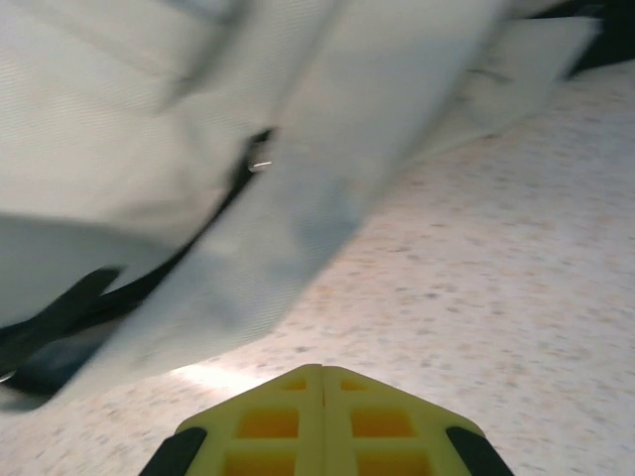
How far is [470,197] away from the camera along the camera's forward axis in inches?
7.20

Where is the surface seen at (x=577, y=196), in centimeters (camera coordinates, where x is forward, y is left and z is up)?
(17.6, -11.9, 2.1)

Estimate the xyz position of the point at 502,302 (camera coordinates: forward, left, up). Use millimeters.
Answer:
(185, -88, -29)

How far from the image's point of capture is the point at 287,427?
0.239 ft

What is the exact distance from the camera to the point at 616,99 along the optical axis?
171mm

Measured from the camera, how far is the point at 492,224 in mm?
182

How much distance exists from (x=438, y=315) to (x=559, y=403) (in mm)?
71

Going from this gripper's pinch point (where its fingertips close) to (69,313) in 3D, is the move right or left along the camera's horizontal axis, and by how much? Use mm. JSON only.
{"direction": "left", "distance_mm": 89}

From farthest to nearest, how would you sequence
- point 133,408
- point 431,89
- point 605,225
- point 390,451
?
point 133,408, point 605,225, point 431,89, point 390,451

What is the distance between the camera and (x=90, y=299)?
137 mm

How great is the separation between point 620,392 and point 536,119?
5.26 inches

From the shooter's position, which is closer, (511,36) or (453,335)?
(511,36)

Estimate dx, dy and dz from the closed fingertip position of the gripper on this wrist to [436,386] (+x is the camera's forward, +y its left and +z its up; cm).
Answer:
(9.9, -5.7, -3.7)

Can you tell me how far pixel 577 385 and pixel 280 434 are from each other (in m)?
0.173

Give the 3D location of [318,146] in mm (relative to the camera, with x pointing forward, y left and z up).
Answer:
(149, 0, 37)

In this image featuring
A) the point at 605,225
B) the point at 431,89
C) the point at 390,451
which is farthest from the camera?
the point at 605,225

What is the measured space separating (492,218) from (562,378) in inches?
3.29

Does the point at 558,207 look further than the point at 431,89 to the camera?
Yes

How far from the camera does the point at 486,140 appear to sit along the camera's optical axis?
18.0 cm

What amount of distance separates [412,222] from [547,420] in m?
0.116

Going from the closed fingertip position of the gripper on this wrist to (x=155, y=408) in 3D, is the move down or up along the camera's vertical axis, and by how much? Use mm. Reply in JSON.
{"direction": "down", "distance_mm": 58}

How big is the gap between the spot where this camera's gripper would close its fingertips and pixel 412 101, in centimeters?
10.6

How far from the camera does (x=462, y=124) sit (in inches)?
6.64

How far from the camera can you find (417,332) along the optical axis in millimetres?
191

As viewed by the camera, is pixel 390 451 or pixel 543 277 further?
pixel 543 277

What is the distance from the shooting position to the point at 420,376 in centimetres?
19.2
